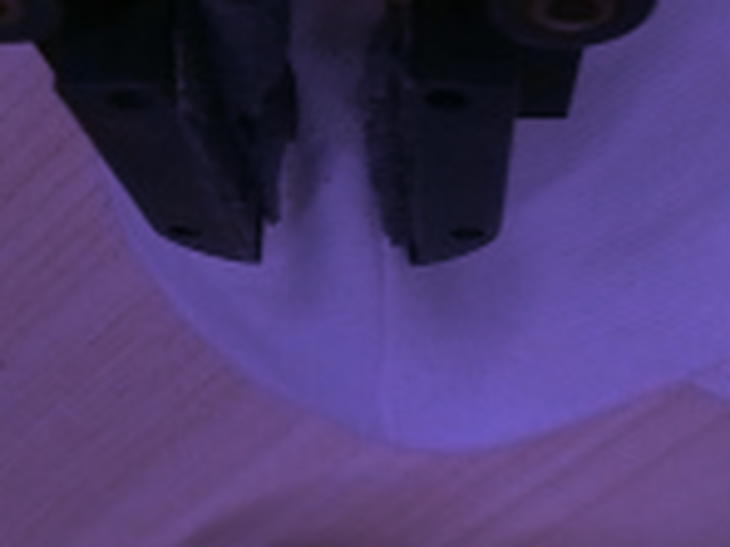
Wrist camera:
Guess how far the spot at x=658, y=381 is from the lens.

3.9 inches

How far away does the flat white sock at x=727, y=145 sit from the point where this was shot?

3.6 inches

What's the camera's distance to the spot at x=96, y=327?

5.5 inches

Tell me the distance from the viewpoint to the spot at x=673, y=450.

5.6 inches

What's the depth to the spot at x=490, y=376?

3.9 inches

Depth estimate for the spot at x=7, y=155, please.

5.1 inches

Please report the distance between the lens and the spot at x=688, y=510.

5.7 inches

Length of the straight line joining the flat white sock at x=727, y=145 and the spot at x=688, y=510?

2.8 inches

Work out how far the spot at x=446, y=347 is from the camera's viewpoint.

3.9 inches

